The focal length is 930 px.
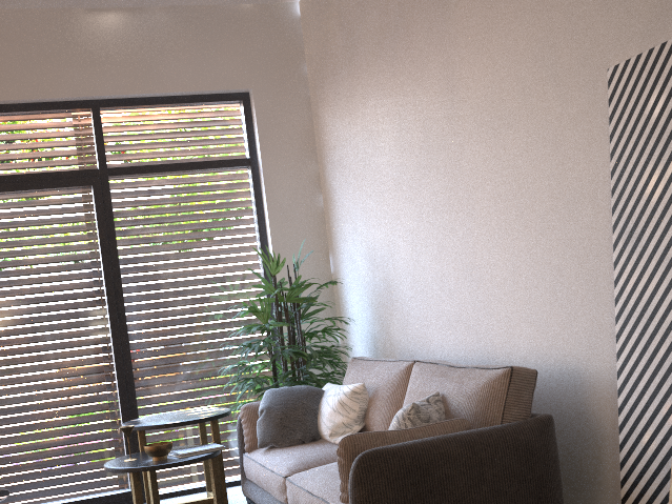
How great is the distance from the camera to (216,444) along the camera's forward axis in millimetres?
5796

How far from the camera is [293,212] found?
7022 millimetres

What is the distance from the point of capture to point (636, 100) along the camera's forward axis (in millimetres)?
3390

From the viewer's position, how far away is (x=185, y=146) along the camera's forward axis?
22.9 feet

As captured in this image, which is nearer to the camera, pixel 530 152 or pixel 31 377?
pixel 530 152

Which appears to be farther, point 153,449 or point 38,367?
point 38,367

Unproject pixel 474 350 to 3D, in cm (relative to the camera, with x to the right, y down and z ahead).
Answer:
(73, 52, 487)

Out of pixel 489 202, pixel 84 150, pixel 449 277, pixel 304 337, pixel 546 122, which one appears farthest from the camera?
pixel 84 150

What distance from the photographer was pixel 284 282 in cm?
654

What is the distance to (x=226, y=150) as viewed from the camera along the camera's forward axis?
7088 mm

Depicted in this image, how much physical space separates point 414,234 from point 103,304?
251 centimetres

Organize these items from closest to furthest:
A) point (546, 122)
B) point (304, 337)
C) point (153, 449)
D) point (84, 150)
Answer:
point (546, 122)
point (153, 449)
point (304, 337)
point (84, 150)

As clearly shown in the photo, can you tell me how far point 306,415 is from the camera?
524 cm

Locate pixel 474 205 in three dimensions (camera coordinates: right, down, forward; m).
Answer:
(0.70, -0.23, 4.72)

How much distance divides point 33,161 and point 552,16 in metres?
4.11

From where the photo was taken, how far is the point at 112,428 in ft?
21.8

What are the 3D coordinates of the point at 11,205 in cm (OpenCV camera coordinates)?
(-228, -32, 658)

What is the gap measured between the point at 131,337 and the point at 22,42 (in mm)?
2178

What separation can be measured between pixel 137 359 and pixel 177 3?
2.51m

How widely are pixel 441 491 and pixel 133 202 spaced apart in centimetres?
398

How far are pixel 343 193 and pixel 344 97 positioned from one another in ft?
2.19

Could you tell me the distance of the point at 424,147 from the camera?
5.24m

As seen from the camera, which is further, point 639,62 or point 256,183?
point 256,183
